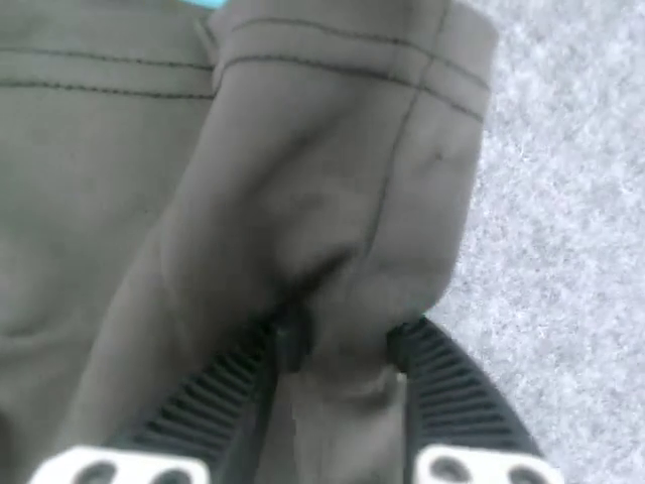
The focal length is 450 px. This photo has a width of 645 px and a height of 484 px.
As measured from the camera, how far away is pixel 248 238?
119mm

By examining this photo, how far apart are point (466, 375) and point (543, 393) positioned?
9.3 cm

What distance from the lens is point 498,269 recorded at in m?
0.17

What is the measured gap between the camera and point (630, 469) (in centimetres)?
18.0

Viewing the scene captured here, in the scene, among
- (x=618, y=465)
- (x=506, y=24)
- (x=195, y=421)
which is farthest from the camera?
(x=618, y=465)

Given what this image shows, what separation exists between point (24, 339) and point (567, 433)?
18.9 cm

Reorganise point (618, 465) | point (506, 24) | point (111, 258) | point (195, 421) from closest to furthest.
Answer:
point (195, 421)
point (111, 258)
point (506, 24)
point (618, 465)

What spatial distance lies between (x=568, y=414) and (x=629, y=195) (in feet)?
0.28

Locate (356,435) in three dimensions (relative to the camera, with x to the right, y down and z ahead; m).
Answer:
(0.007, 0.057, 0.135)

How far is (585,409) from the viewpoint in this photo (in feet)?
0.57

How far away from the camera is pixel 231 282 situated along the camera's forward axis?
4.83 inches

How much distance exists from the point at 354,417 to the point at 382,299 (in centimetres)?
3.9

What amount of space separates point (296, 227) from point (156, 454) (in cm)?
6.2

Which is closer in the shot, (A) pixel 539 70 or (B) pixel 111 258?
(B) pixel 111 258

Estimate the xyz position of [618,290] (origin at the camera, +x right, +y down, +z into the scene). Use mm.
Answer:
(109, 18, 173)

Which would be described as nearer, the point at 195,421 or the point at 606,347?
the point at 195,421

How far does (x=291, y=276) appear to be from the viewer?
12.3 centimetres

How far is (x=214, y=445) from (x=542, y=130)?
0.15 meters

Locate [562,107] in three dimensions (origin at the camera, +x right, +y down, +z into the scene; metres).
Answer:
(0.083, -0.049, 0.165)

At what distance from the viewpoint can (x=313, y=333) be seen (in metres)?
0.13

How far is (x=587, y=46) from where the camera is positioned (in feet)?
0.54

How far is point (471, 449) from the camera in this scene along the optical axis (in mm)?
78
